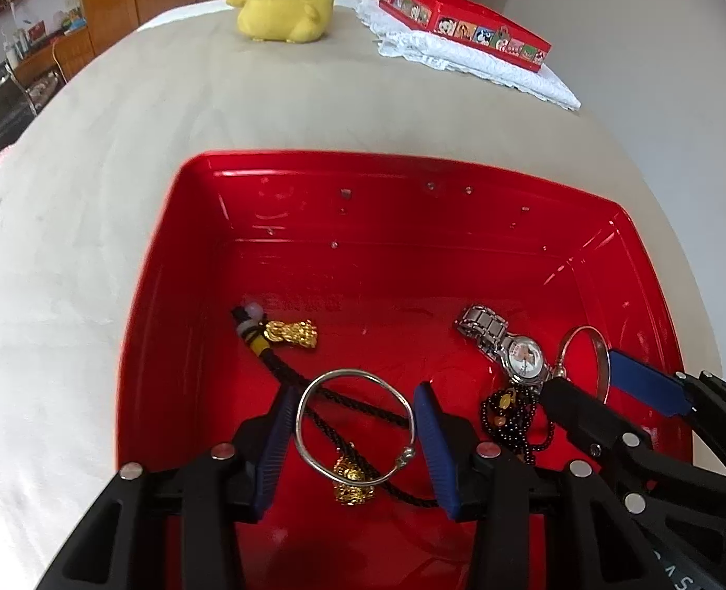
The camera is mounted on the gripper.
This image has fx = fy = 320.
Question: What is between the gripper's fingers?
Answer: A thin silver bangle

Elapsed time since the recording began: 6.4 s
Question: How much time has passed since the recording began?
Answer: 6.4 seconds

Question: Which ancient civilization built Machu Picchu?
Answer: The Inca

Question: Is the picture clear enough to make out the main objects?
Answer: Yes, the main objects are clear and the scene is fairly well lit, with some shiny reflections on the red plastic.

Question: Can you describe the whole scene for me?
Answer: A red plastic tray sits on a table with a pale beige covering, and it holds a few pieces of jewelry, including a silver watch, dark beads and a black cord with gold-colored ornaments. Black gripper fingers reach in from the bottom of the view. Behind the tray are a yellow figure and a red box resting on a white lacy cloth.

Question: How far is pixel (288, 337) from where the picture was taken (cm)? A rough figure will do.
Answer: 15cm

